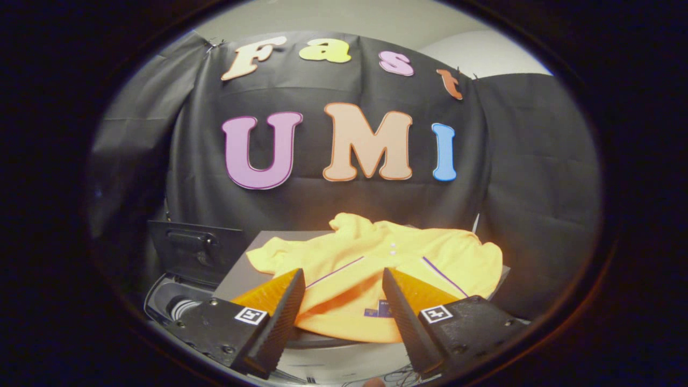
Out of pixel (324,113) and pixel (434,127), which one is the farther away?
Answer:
Pixel (434,127)
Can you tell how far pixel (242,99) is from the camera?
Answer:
46.1 centimetres
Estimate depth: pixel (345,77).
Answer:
52.8 centimetres
